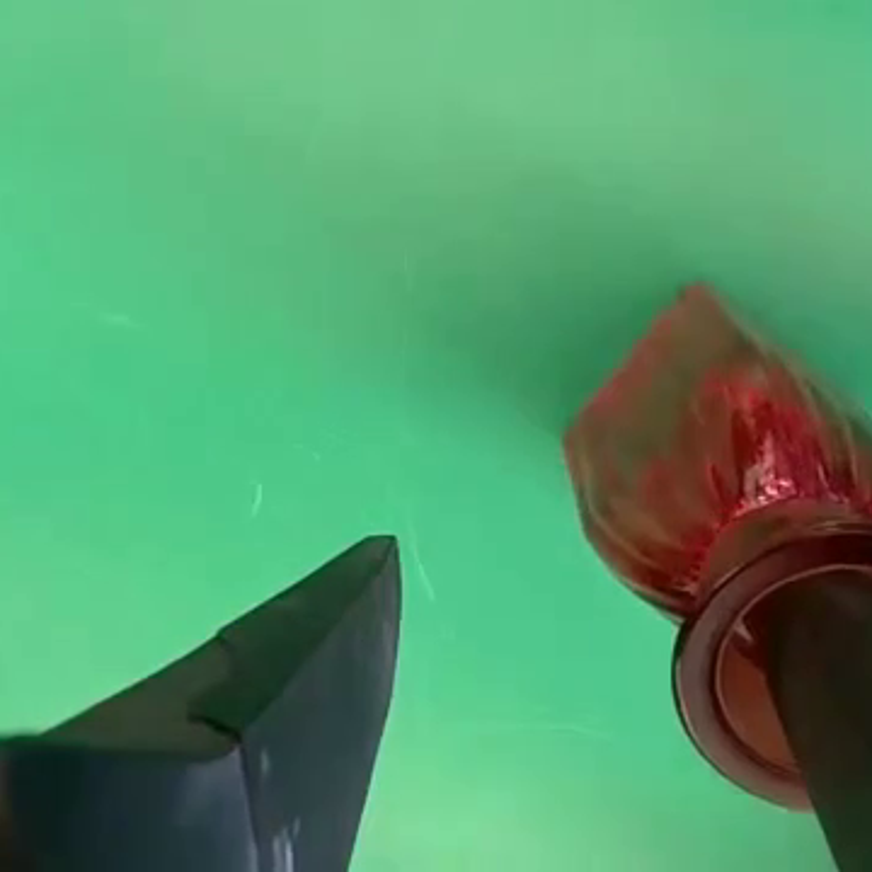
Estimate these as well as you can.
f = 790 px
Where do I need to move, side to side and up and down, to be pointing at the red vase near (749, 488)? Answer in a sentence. Translate 2.4 cm to the right and 0.8 cm up.
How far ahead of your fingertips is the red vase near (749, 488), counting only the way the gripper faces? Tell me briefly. Around 0.9 cm to go.
